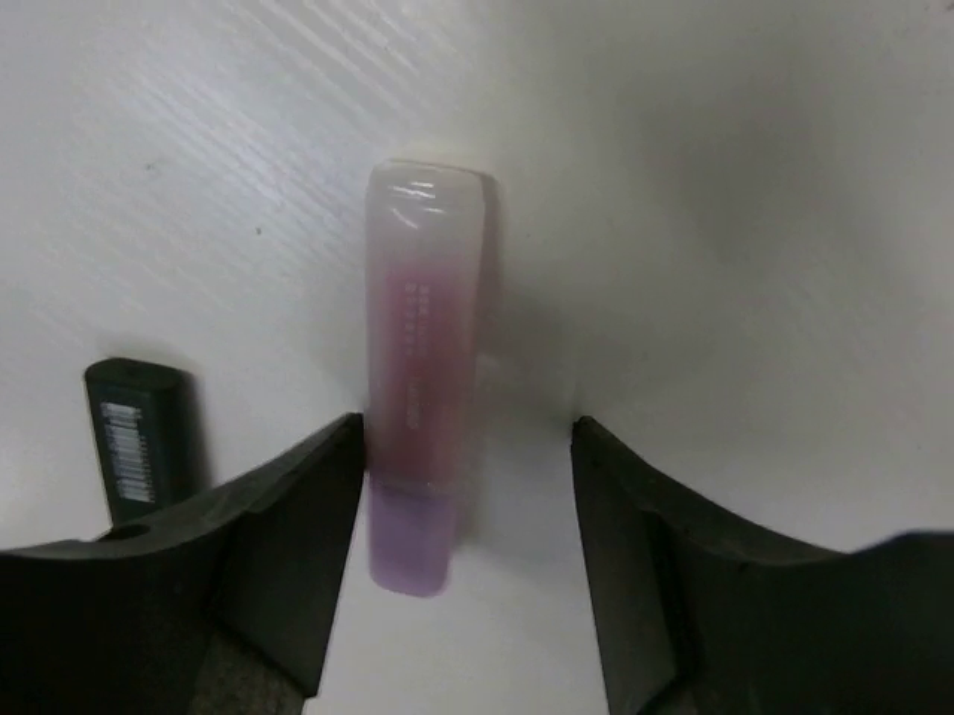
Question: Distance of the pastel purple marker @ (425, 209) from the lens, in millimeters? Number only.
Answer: 114

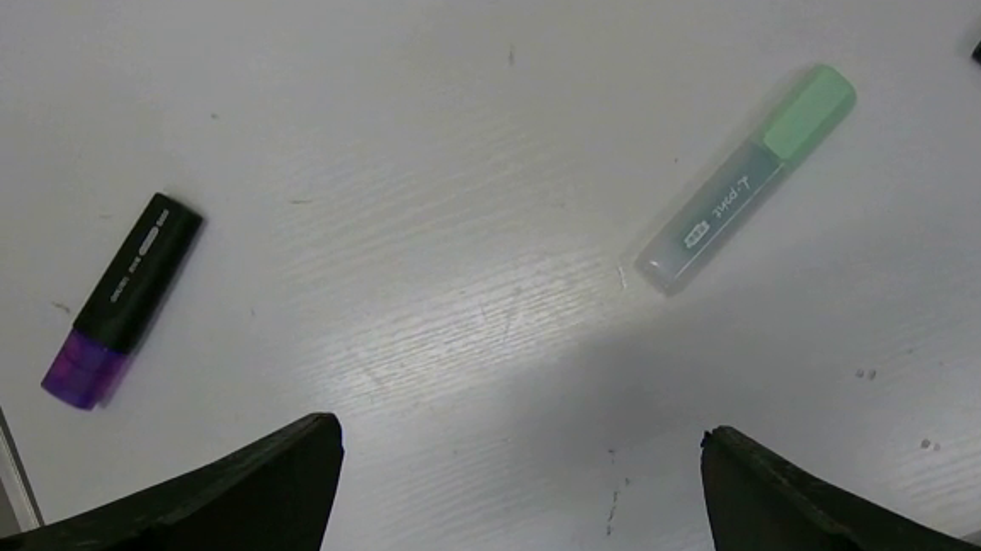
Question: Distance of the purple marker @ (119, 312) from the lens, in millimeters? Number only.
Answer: 299

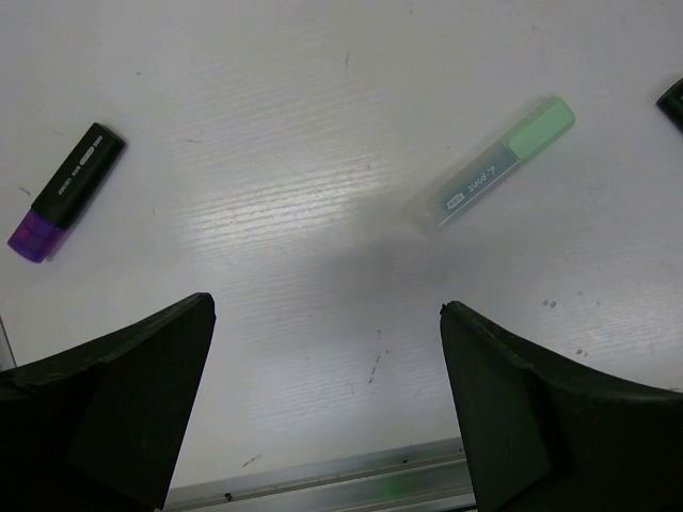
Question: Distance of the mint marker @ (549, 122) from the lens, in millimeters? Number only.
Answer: 258

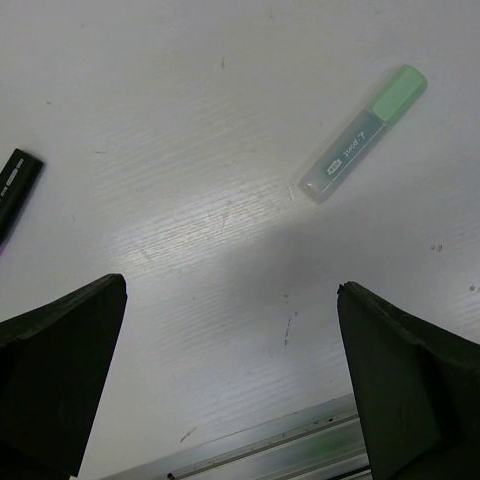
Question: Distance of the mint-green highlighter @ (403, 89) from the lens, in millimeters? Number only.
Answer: 277

